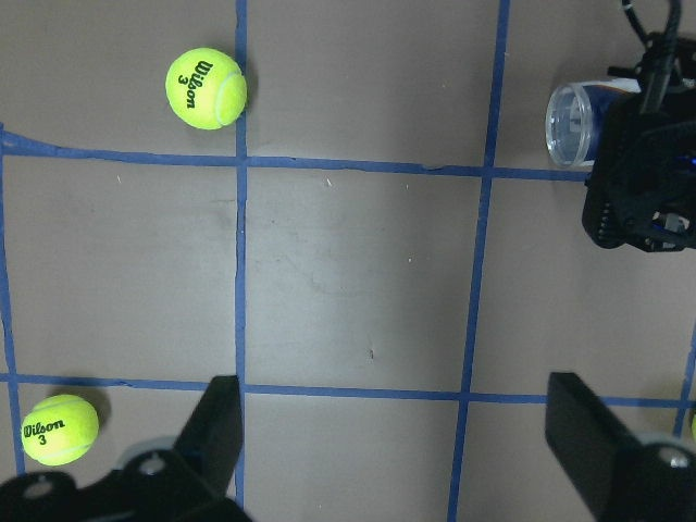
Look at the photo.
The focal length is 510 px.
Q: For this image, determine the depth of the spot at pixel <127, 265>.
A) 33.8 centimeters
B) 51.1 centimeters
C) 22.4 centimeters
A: B) 51.1 centimeters
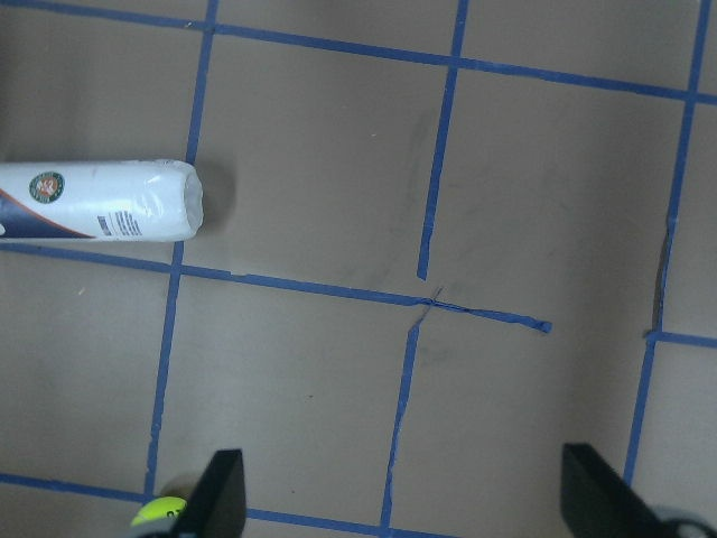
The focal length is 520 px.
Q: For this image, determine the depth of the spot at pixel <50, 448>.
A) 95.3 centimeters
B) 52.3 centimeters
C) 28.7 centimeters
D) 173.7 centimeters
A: B) 52.3 centimeters
